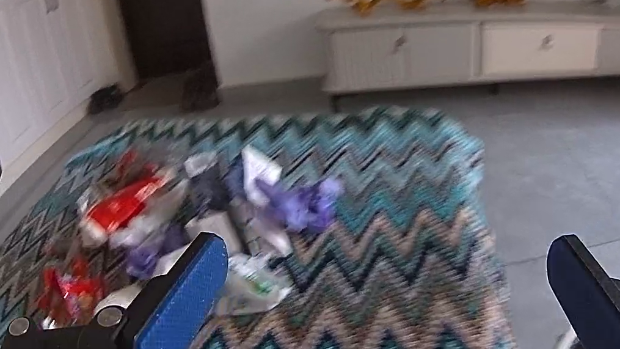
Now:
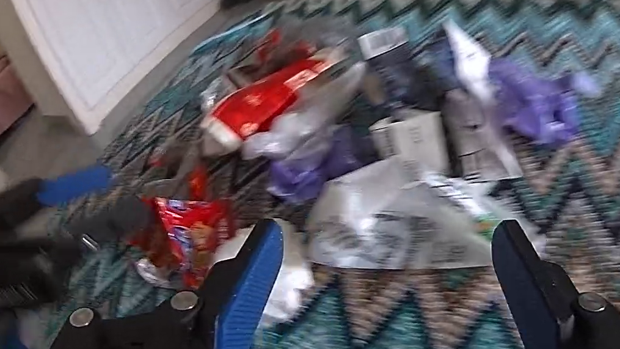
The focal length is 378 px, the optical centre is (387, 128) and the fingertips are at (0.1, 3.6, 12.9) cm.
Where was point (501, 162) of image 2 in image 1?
[273, 245]
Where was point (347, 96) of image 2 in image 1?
[178, 204]
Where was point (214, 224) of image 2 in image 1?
[93, 294]
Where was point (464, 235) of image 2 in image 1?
[245, 291]
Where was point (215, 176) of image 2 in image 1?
[92, 262]
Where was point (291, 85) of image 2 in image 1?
[140, 196]
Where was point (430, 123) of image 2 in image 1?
[221, 220]
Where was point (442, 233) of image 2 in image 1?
[232, 291]
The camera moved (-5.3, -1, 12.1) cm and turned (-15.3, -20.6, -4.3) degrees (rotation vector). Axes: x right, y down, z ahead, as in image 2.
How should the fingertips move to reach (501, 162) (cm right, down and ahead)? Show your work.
Match in image 1: (273, 245)
Lens distortion: too large to triangulate
Depth by eye ≈ 21.9 cm
Right of the camera ≈ 6.9 cm
Down from the camera ≈ 2.0 cm
From the fingertips = (right, down, depth) − fingertips = (6.9, 2.0, 21.9) − (0.1, 3.6, 12.9) = (6.8, -1.6, 9.0) cm
Is that point where the fingertips would close? no
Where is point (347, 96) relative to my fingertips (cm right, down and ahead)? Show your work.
Match in image 1: (178, 204)
Lens distortion: too large to triangulate
Depth by eye ≈ 28.0 cm
Right of the camera = (x − centre x) × depth / focal length = (347 − 387) × 28.0 / 378 = -3.0 cm
Down from the camera = (y − centre y) × depth / focal length = (96 − 128) × 28.0 / 378 = -2.4 cm
From the fingertips = (right, down, depth) − fingertips = (-3.0, -2.4, 28.0) − (0.1, 3.6, 12.9) = (-3.1, -6.0, 15.1) cm
Is that point where the fingertips would close? no
